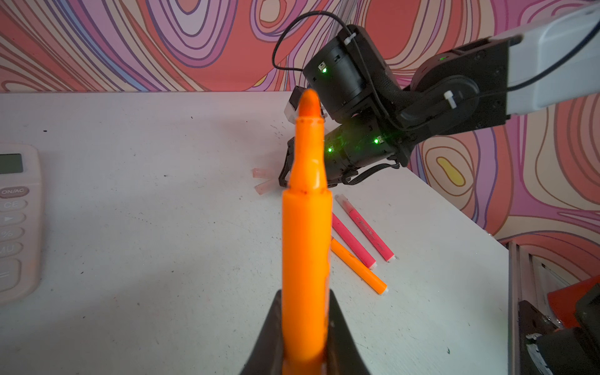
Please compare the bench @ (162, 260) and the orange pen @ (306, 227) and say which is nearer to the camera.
The orange pen is the nearer one.
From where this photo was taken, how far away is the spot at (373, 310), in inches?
Its depth is about 10.8 in.
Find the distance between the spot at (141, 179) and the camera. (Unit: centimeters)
28.3 cm.
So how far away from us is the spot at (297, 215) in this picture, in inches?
It's roughly 2.4 in from the lens.
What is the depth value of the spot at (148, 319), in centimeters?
I'd say 19.1 cm.
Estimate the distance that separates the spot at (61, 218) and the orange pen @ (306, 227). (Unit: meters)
0.301 m or so.
